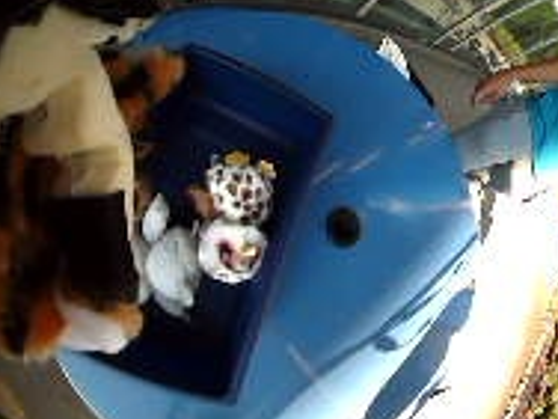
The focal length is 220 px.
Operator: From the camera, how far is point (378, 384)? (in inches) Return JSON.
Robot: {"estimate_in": 13.3}
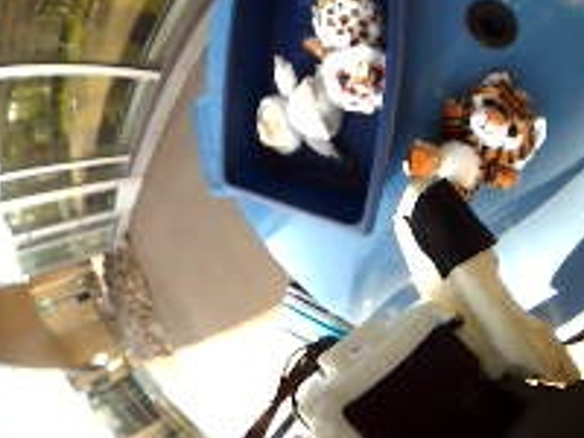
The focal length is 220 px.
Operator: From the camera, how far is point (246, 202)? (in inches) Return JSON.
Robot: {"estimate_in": 18.3}
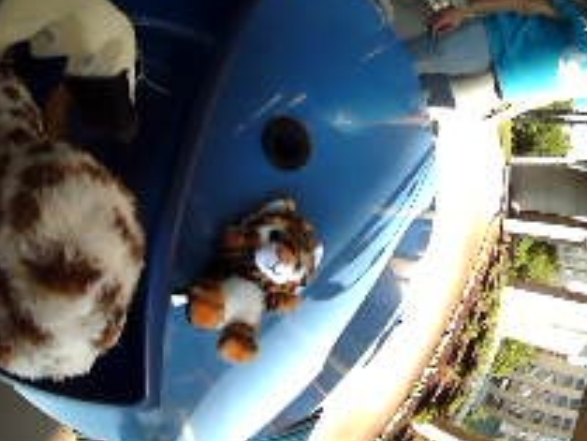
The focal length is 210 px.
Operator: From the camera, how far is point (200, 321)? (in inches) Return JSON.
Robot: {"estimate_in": 5.9}
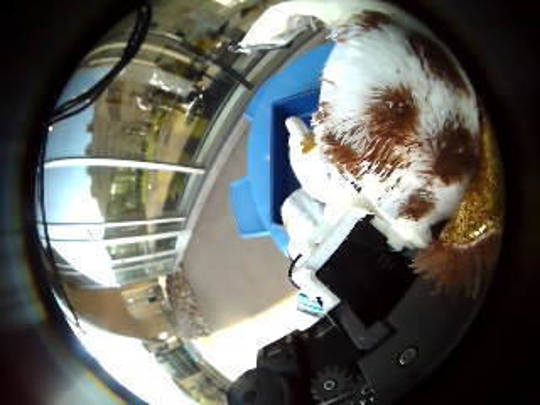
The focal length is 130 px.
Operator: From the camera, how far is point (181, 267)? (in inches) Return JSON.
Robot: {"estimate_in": 123.2}
